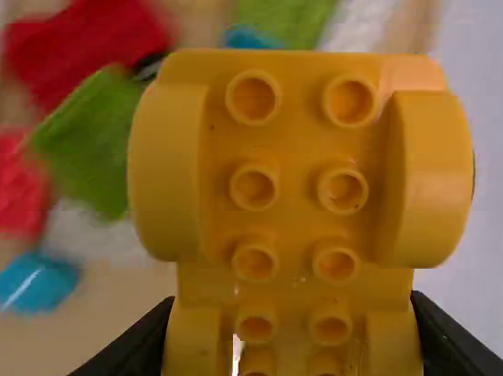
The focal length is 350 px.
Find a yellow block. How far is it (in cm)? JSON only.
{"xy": [298, 178], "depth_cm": 6.7}
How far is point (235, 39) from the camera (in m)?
0.216
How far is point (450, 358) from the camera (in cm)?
6.7
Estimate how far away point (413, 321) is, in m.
0.077
